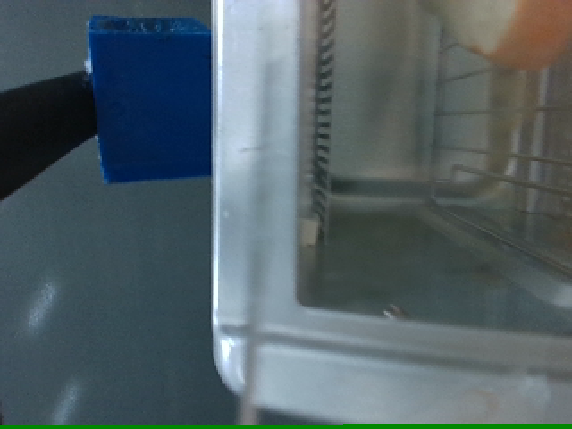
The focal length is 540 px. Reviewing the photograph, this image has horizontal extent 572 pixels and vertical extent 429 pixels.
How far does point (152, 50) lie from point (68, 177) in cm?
40.2

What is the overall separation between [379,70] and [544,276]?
0.201 metres

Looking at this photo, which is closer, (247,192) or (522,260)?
(247,192)

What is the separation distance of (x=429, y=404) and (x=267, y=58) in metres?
0.092

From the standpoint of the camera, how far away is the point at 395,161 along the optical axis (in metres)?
0.344

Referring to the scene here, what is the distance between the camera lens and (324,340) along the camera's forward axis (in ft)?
0.448

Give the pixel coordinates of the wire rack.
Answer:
[483, 170]

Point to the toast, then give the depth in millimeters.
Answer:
(522,25), 176 millimeters

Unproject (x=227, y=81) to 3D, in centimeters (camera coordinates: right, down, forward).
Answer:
(-1.7, -3.3, 13.8)

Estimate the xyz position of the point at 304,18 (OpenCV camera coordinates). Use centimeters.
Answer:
(0.2, -4.7, 13.3)

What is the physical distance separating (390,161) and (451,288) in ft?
0.611

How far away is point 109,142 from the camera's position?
17.7 cm

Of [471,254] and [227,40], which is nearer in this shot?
[227,40]

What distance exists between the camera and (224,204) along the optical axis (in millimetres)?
142

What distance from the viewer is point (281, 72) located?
134 mm

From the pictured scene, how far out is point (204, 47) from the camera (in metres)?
0.175

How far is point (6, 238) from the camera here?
54.7 centimetres

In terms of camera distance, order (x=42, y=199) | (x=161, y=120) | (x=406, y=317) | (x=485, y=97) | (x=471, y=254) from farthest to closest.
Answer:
(x=42, y=199) > (x=485, y=97) > (x=471, y=254) > (x=161, y=120) > (x=406, y=317)

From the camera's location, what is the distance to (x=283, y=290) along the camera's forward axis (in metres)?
0.139
